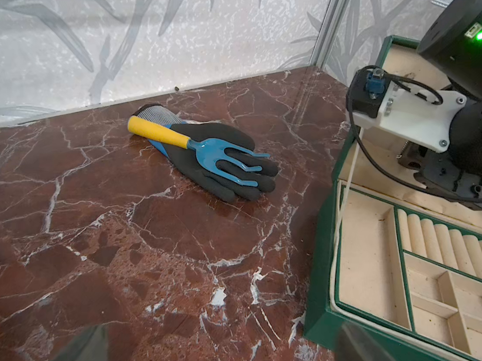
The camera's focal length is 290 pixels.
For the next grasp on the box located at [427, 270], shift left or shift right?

right

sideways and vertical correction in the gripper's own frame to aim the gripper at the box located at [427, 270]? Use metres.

0.217 m to the right and 0.133 m down

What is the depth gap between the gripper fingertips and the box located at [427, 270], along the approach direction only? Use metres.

approximately 0.166 m

